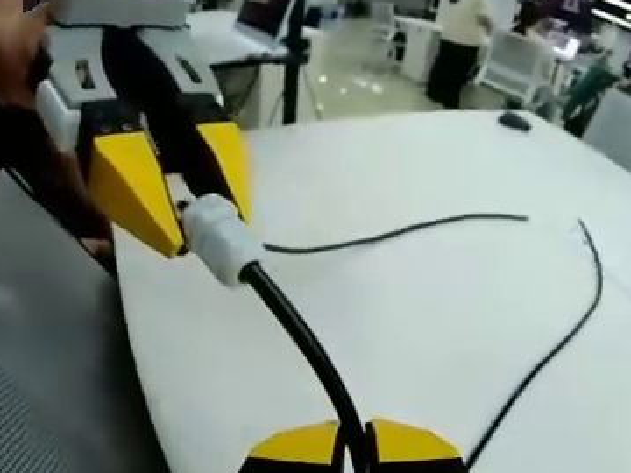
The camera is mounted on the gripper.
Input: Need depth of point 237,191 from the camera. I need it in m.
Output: About 0.15 m.
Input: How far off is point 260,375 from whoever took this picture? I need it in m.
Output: About 0.29 m.
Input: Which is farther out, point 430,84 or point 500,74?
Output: Point 430,84.
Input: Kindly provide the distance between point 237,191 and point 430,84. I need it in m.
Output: About 4.02 m.
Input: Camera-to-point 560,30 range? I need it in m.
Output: About 2.74 m.
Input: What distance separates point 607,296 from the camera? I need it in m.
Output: About 0.38 m.
